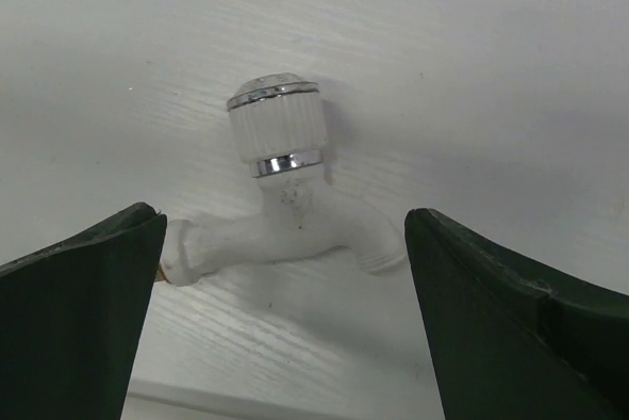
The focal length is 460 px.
As viewed by the camera, the faucet sits, relative to the gripper fingers, on the right.
Considering only the image's vertical axis, the way the ribbed round knob lies from the faucet is up.
